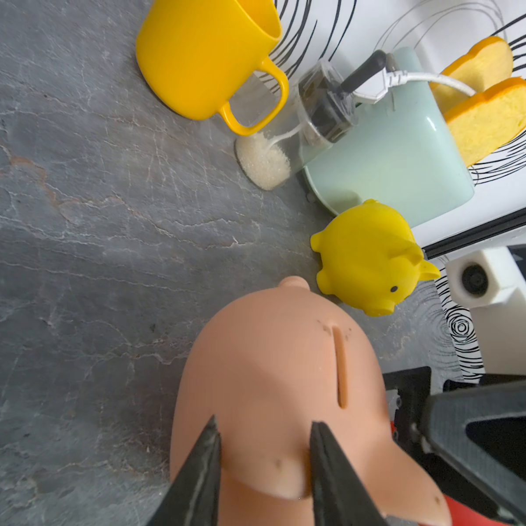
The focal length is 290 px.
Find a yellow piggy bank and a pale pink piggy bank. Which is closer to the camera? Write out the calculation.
Yellow piggy bank: at (373, 271), depth ≈ 29.5 cm
Pale pink piggy bank: at (282, 367), depth ≈ 10.7 cm
Compare the depths: 10.7 < 29.5
Closer to the camera: pale pink piggy bank
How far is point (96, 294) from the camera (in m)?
0.164
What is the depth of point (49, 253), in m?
0.155
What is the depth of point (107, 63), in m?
0.223
